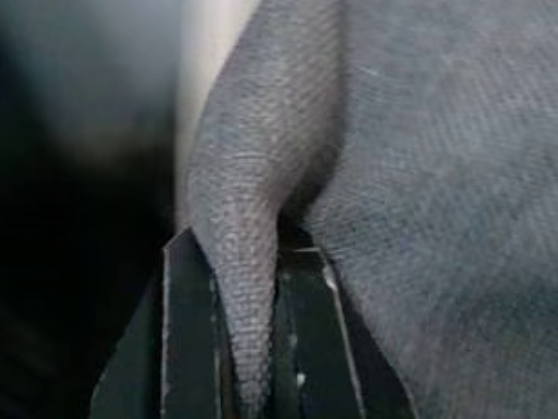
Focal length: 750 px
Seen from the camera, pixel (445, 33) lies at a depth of 10.6 cm.
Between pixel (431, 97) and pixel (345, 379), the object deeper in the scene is pixel (431, 97).
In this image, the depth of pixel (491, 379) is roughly 9.3 cm.
